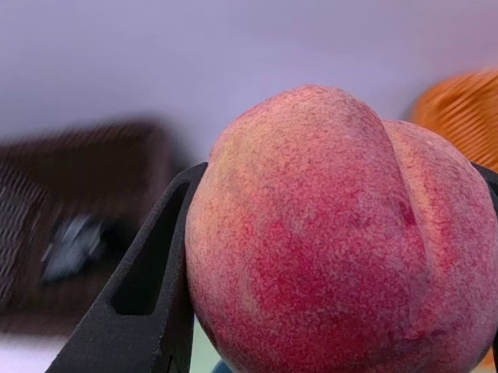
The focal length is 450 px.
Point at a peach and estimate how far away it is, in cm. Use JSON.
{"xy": [344, 249], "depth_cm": 6.9}
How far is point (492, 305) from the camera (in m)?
0.080
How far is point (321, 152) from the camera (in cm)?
7.8
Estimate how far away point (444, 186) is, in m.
0.083
